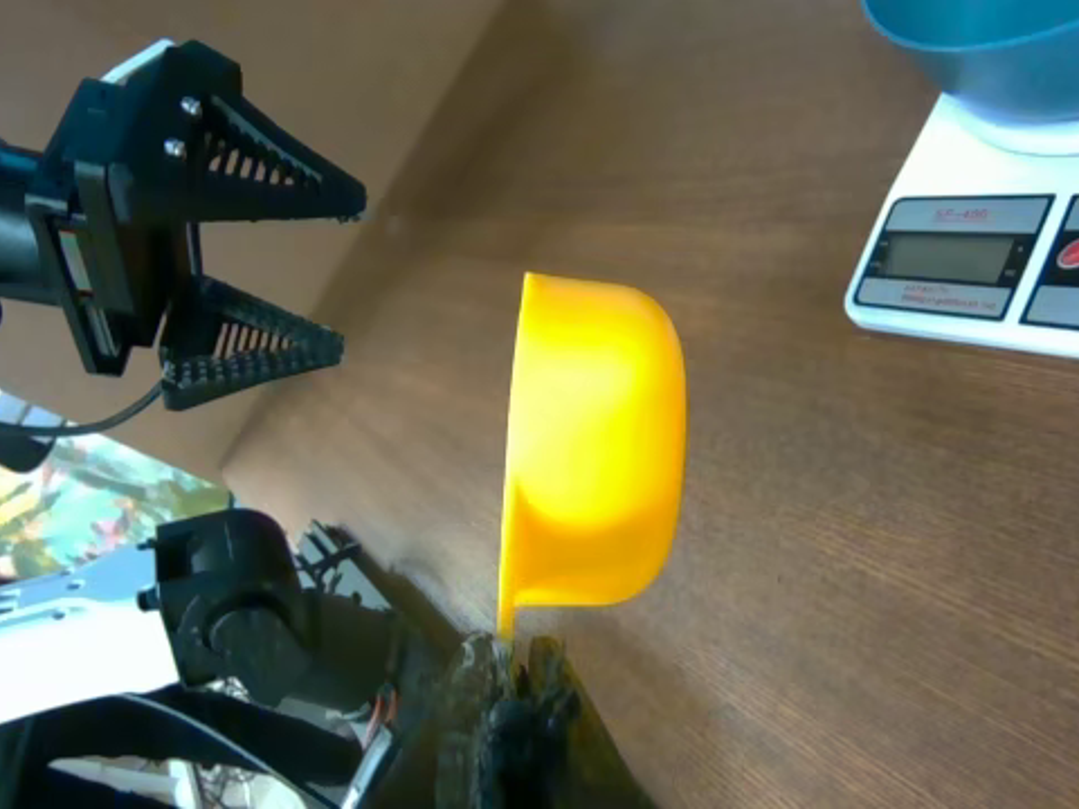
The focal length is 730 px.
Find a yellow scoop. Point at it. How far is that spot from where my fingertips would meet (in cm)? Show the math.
Where the fingertips would meet: at (520, 671), depth: about 9.5 cm
Yellow scoop: at (601, 392), depth: about 9.8 cm
Forward = object depth - fingertip depth = 9.8 - 9.5 = 0.3 cm
Right of the fingertips: about 1.1 cm
Down from the fingertips: about -3.6 cm
Total distance = sqrt(forward^2 + right^2 + down^2) = sqrt(0.3^2 + 1.1^2 + (-3.6)^2) = 3.8 cm
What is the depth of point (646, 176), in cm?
54.3
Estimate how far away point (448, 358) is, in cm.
62.5
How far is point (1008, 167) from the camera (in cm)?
30.9
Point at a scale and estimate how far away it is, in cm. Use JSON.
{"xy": [1059, 239], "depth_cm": 28.3}
